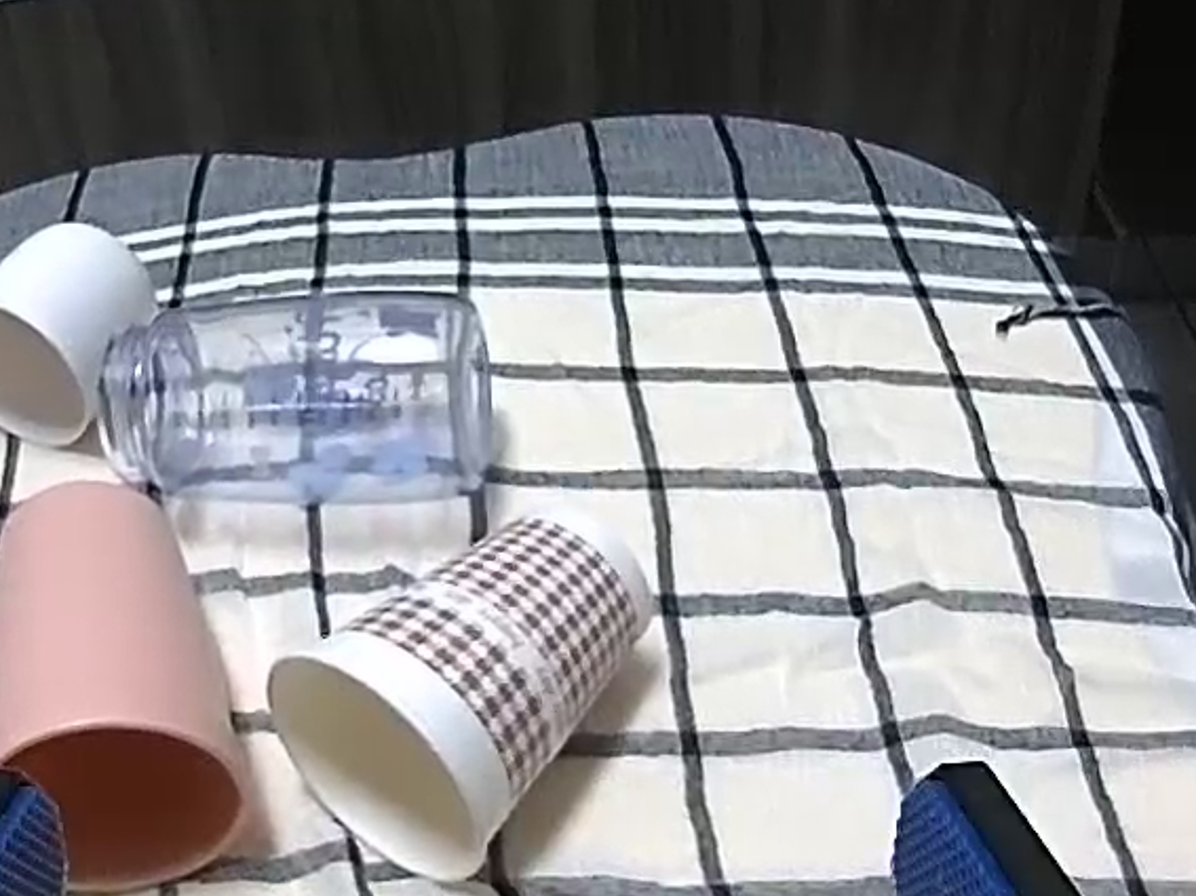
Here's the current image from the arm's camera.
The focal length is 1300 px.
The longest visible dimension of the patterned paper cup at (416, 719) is 10.7 cm.
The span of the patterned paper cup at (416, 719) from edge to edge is 5.8 cm.
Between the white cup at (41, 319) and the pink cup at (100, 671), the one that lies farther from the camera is the white cup.
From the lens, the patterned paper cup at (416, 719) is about 30.0 cm away.
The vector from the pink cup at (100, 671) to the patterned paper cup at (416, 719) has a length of 8.4 cm.
